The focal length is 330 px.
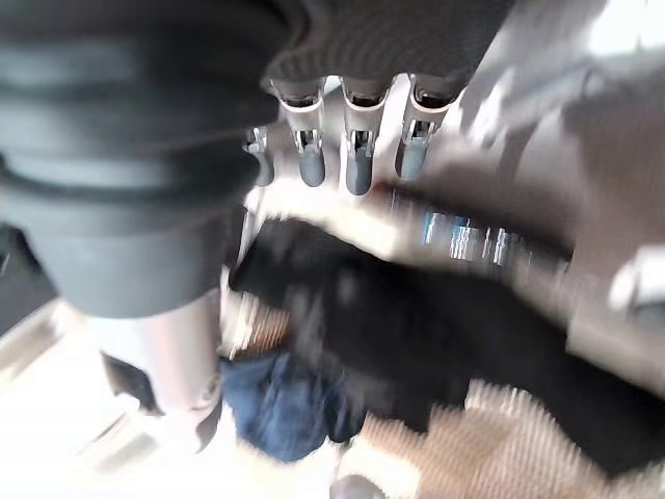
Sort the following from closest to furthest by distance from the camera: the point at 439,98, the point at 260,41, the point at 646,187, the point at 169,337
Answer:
the point at 260,41, the point at 169,337, the point at 439,98, the point at 646,187

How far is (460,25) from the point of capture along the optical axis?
0.223ft

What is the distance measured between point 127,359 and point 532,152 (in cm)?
55.5

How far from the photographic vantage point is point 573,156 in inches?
17.20

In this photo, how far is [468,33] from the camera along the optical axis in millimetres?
72

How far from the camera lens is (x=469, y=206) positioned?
22.10 inches

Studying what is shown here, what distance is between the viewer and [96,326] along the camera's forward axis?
0.07m

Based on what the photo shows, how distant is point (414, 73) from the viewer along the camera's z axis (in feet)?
0.28

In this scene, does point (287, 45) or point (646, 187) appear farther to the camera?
point (646, 187)

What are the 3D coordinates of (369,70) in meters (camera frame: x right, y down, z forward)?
(0.013, -0.048, 0.082)

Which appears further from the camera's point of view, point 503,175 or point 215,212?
point 503,175

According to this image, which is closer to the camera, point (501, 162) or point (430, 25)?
point (430, 25)

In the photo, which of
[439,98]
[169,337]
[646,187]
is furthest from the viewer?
[646,187]

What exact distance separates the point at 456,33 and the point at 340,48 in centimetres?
2.5

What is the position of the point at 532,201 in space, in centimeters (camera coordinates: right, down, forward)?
(32.4, -9.6, 49.4)

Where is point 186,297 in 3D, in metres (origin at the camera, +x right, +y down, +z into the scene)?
(-0.028, 0.007, 0.071)

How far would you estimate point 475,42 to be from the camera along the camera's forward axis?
0.244 feet

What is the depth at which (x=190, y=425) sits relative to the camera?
0.303 feet

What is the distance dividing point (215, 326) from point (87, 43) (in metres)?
0.06

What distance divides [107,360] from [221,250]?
0.04 metres

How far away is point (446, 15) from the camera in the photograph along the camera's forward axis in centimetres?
6.4

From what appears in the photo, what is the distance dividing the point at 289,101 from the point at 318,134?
0.090ft
